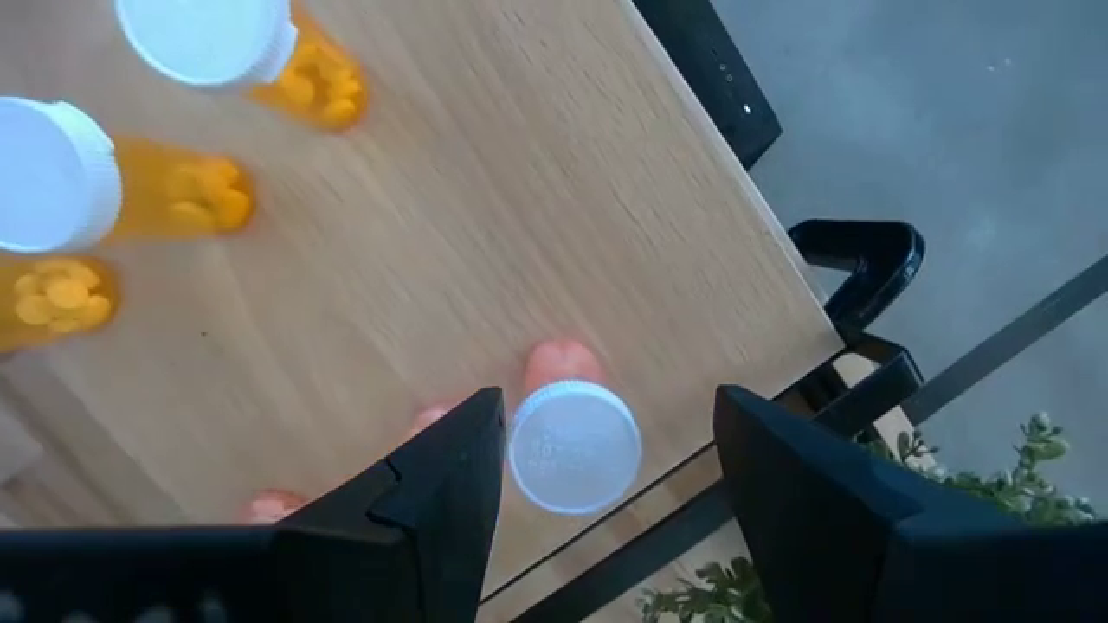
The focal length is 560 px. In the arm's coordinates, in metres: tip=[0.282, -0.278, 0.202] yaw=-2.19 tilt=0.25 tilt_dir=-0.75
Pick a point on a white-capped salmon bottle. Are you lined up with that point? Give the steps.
White-capped salmon bottle: at (575, 445)
Going straight down, the gripper lands at: (593, 350)
Offset right in the picture ≈ -0.006 m
Offset up in the picture ≈ -0.020 m
Picture right, in the arm's axes = (cos(yaw), sin(yaw)) = (cos(-2.19), sin(-2.19)) = (-0.580, -0.814)
Picture up, in the arm's axes = (-sin(yaw), cos(yaw)) = (0.814, -0.580)
Move = offset right × picture right + offset up × picture up = -0.006 × (-0.580, -0.814) + (-0.020) × (0.814, -0.580) = (-0.013, 0.016) m
Target = tip + move = (0.282, -0.278) + (-0.013, 0.016) = (0.269, -0.262) m
Distance to move = √((-0.013)² + 0.016²) = 0.021 m
Lined up (within 0.02 m)? 0.021 ≥ 0.02, so no
